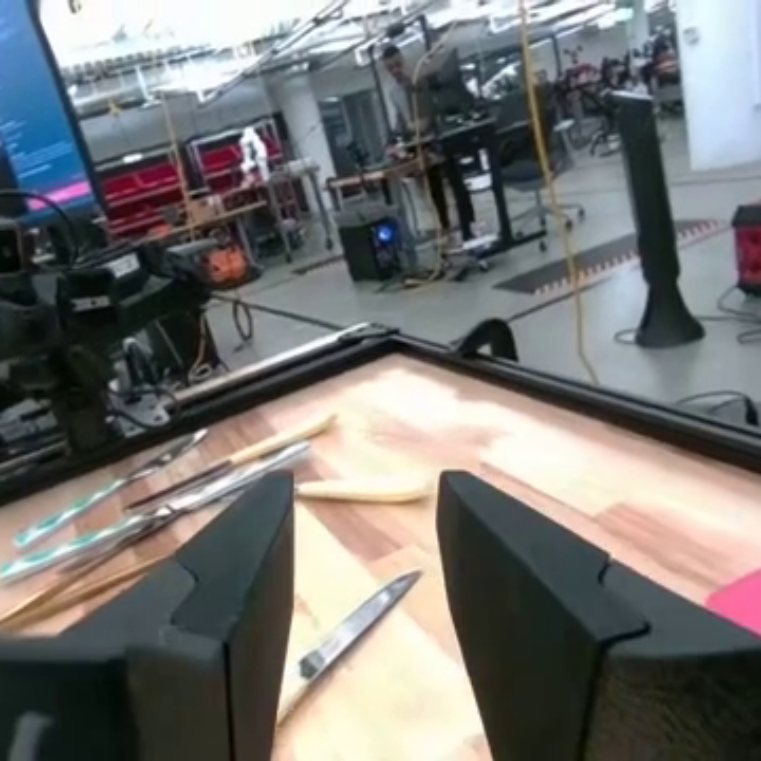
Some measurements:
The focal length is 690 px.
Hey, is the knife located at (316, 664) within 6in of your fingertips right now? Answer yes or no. no
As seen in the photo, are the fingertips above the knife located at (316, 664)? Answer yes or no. yes
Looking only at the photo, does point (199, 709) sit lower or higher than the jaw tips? lower
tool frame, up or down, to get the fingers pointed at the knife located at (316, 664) down
